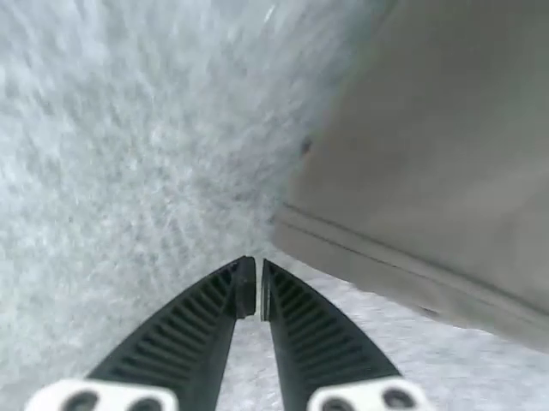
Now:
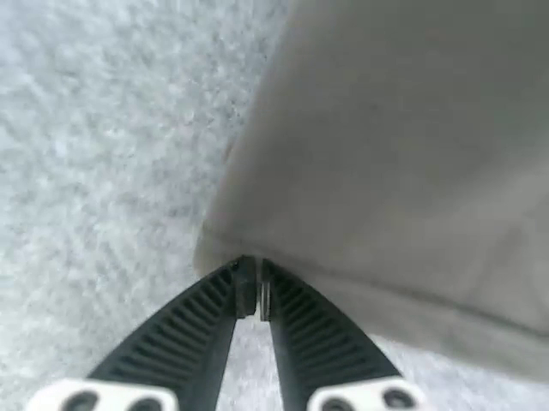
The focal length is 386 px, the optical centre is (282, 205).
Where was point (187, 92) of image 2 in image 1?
[268, 98]
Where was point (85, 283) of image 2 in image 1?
[147, 258]
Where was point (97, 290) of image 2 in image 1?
[156, 265]
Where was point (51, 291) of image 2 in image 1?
[115, 264]
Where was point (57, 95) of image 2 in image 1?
[161, 93]
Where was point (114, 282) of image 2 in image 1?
[173, 258]
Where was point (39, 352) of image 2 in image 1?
[90, 322]
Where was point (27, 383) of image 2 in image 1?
[73, 353]
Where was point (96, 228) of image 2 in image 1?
[169, 207]
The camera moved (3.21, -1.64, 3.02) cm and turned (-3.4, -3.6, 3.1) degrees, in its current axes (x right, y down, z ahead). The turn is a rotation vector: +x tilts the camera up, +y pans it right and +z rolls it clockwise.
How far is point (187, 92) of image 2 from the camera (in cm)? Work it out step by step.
Same point in image 1: (268, 98)
Lens distortion: small
With the camera's turn undone = (268, 98) rotated by (3.4, 3.6, -3.1) degrees = (286, 73)
Shift in x = 286 - 187 = 99 px
Pixels from centre = 286 - 282 = 4 px
Depth = (focal length × move right - pixels from centre × move ahead) / shift = (386 × 3.21 - 4 × 3.02) / 99 = (1239.06 - 12.08) / 99 = 1226.98 / 99 = 12.4 cm
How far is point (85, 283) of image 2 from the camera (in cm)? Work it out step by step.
Same point in image 1: (147, 258)
Lens distortion: small
With the camera's turn undone = (147, 258) rotated by (3.4, 3.6, -3.1) degrees = (177, 240)
Shift in x = 177 - 85 = 92 px
Pixels from centre = 177 - 282 = -105 px
Depth = (focal length × move right - pixels from centre × move ahead) / shift = (386 × 3.21 - (-105) × 3.02) / 92 = (1239.06 - (-317.1)) / 92 = 1556.16 / 92 = 16.9 cm
